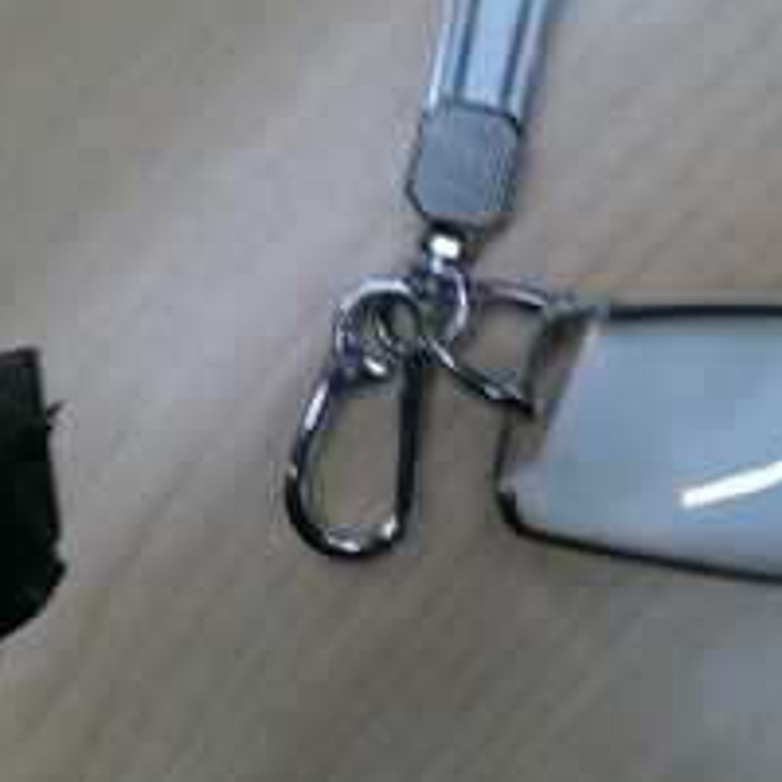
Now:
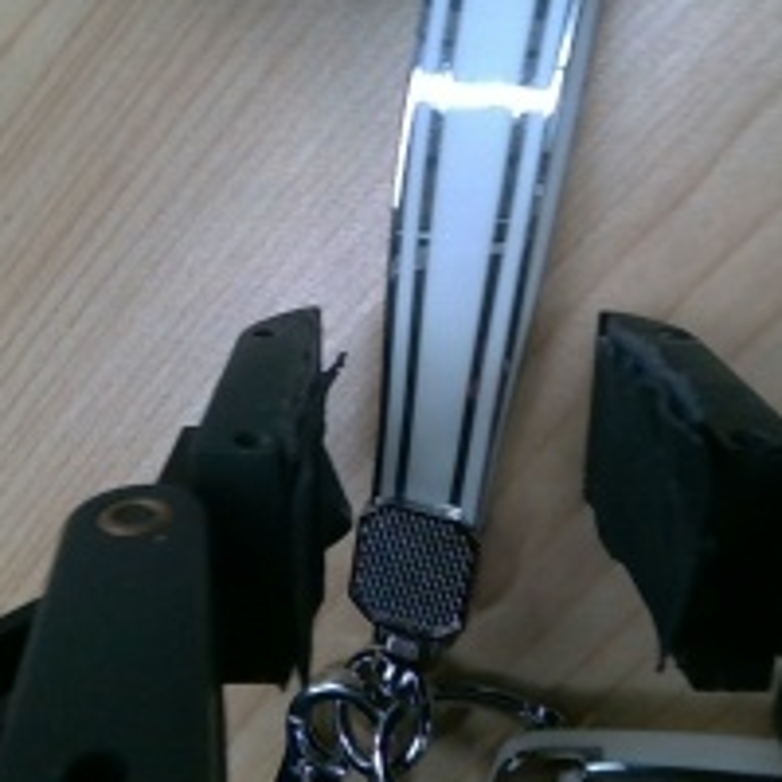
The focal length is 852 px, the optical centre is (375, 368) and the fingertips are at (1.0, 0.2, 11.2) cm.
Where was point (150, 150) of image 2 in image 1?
out of view
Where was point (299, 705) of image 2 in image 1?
[352, 307]
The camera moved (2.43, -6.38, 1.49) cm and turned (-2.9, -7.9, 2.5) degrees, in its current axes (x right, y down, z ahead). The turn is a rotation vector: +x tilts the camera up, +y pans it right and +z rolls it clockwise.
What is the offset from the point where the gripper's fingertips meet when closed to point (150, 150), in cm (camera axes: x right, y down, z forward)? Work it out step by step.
Match in image 1: out of view, so can't triangulate
Depth ≈ 12.1 cm
Right of the camera = (x − centre x) × depth / focal length = (150 − 375) × 12.1 / 852 = -3.2 cm
Down from the camera = (y − centre y) × depth / focal length = (150 − 368) × 12.1 / 852 = -3.1 cm
Offset = (right, down, depth) − fingertips = (-3.2, -3.1, 12.1) − (1.0, 0.2, 11.2) = (-4.2, -3.3, 0.9) cm
Between the fingers? no
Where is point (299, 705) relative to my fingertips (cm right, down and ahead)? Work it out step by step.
Match in image 1: (352, 307)
Lens distortion: small
Corrected for the turn = (352, 307) rotated by (2.9, 7.9, -2.5) degrees = (466, 261)
Parallax in y = 261 − 705 = -444 px
Pixels from centre = 261 − 368 = -107 px
Depth = (focal length × move down − pixels from centre × move ahead) / parallax = (852 × (-6.38) − (-107) × 1.49) / (-444) = (-5435.76 − (-159.43)) / (-444) = -5276.33 / (-444) = 11.9 cm
Right of the camera = (x − centre x) × depth / focal length = (299 − 375) × 11.9 / 852 = -1.1 cm
Down from the camera = (y − centre y) × depth / focal length = (705 − 368) × 11.9 / 852 = 4.7 cm
Offset = (right, down, depth) − fingertips = (-1.1, 4.7, 11.9) − (1.0, 0.2, 11.2) = (-2.1, 4.5, 0.7) cm
Between the fingers? no
